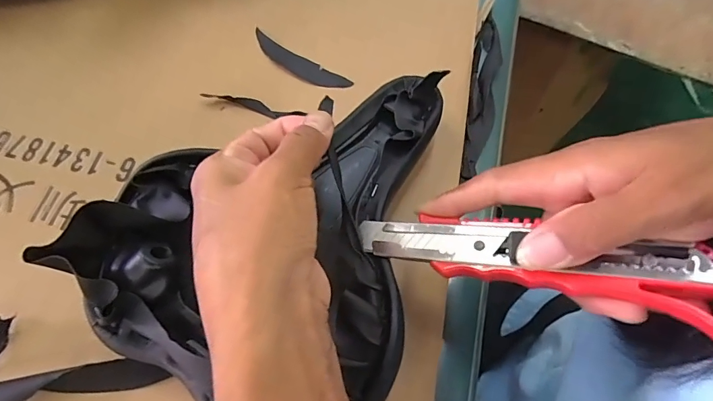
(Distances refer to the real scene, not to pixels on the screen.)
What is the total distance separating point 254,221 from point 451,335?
169 millimetres

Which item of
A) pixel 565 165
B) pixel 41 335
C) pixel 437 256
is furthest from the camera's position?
pixel 41 335

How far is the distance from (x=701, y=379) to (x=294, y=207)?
17.2 cm

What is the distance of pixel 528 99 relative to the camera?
827 millimetres

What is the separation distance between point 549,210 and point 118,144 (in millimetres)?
287

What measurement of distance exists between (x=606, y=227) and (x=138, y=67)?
13.38 inches

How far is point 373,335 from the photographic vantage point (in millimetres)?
197

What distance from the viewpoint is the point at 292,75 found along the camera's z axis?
0.342 m

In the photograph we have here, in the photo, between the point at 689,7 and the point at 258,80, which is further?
the point at 689,7

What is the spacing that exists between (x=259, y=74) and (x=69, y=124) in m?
0.143

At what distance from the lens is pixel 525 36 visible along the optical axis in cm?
68.9

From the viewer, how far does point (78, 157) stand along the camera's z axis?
299 mm

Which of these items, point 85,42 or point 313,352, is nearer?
point 313,352

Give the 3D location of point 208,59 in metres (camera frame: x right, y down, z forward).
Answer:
(-0.120, -0.115, 0.343)

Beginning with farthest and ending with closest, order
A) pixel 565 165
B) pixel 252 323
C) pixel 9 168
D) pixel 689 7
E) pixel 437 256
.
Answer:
pixel 689 7 > pixel 9 168 > pixel 437 256 > pixel 565 165 > pixel 252 323

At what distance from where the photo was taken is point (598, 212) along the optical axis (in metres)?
0.166

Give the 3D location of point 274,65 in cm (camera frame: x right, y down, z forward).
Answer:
(-6.7, -11.0, 34.4)

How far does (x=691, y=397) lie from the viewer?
0.541ft

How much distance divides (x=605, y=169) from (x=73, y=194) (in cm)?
31.5

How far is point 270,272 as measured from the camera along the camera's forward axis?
5.97 inches

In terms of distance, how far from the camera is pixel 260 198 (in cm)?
15.9

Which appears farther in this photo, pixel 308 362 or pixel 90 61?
pixel 90 61

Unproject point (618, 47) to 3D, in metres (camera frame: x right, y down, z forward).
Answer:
(0.393, -0.230, 0.632)
